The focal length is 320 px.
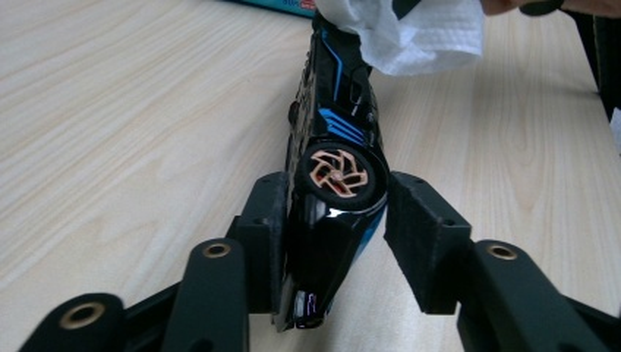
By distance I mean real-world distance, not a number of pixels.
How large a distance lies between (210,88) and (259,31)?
0.275 ft

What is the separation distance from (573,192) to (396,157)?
110 mm

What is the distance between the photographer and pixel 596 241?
0.557 feet

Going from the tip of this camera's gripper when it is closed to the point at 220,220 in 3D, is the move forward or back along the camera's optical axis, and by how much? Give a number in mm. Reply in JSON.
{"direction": "forward", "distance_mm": 33}

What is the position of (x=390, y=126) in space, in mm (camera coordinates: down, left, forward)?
(-32, -51, 205)

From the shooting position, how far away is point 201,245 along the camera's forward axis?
69 mm

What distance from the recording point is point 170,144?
170 millimetres

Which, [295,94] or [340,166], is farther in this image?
[295,94]

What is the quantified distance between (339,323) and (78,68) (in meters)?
0.213

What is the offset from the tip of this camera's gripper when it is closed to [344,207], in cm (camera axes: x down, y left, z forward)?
(0.0, 0.1, -3.5)

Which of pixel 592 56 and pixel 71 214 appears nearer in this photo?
pixel 71 214

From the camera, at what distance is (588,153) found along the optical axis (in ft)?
0.712

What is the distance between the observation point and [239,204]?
0.502 feet

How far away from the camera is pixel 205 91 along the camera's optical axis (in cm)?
20.0

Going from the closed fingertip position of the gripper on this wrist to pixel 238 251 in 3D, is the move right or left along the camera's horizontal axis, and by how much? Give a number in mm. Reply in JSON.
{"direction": "left", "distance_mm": 25}

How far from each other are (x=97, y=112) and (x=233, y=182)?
91 millimetres

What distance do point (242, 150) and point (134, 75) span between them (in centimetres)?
9.3

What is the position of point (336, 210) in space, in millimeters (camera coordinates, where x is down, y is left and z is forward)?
(8, -6, 78)

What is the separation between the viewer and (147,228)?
0.139 metres

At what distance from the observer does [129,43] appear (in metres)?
0.222

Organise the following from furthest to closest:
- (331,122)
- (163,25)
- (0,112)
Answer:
1. (163,25)
2. (0,112)
3. (331,122)

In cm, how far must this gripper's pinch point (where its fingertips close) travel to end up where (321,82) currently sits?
4.2

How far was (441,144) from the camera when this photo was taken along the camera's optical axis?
0.201m

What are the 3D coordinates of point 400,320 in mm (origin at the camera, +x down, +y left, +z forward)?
(59, -37, 130)

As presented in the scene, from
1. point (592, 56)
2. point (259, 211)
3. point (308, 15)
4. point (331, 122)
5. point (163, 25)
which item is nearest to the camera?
point (259, 211)

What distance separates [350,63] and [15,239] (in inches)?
6.08

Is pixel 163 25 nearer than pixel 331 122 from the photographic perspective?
No
